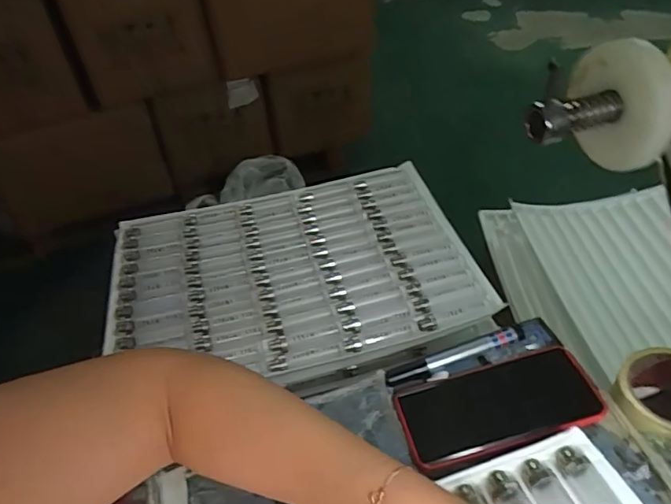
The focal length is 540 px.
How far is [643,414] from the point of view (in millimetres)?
455

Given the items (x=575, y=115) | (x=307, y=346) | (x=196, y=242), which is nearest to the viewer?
(x=575, y=115)

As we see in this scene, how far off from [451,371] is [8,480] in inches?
14.18

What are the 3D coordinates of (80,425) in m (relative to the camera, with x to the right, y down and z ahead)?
(-0.130, 0.089, 0.273)

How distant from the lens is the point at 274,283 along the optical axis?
692mm

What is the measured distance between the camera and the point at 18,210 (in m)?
1.63

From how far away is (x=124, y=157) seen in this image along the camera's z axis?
5.350 ft

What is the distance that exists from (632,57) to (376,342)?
37.9cm

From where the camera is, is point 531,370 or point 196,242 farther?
point 196,242

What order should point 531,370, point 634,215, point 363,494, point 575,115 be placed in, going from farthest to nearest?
point 634,215 → point 531,370 → point 575,115 → point 363,494

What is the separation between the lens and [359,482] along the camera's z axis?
0.27 m

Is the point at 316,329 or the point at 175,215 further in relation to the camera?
the point at 175,215

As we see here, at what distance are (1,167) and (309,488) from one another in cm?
160.3

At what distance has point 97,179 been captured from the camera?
1.62 meters

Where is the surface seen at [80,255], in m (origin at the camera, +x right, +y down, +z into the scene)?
(-0.830, 0.012, 1.745)

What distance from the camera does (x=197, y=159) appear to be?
5.651 feet

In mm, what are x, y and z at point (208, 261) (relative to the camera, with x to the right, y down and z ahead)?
(-174, 13, 737)

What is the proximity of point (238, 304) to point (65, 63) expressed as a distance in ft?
3.71

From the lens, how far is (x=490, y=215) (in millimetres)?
1137

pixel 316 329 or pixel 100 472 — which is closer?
pixel 100 472

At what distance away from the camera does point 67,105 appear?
1491 mm

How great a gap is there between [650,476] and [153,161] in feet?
5.17

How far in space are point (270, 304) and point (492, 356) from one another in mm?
284
